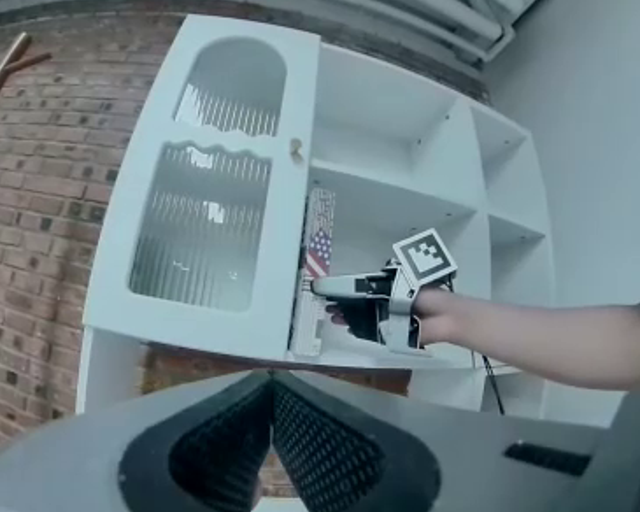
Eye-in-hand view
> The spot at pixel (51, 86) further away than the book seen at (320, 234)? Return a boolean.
True
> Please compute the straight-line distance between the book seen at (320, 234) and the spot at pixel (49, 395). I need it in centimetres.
About 82.0 centimetres
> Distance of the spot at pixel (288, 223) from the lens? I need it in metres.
About 0.386 metres
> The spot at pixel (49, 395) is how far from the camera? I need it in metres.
About 0.439 metres
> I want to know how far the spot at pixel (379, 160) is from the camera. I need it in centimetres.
About 76.8 centimetres
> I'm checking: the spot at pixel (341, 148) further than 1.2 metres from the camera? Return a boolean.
False
